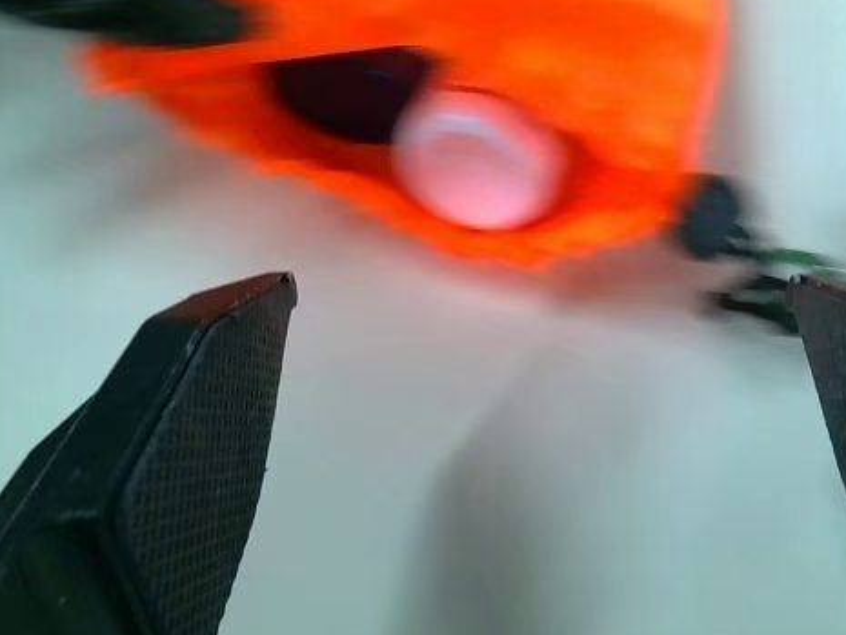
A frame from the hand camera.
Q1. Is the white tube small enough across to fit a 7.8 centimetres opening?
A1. yes

